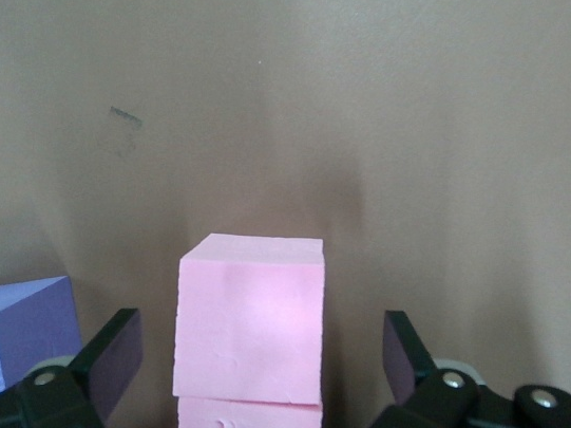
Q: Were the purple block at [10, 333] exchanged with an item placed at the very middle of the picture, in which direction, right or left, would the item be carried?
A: left
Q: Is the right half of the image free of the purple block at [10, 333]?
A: yes
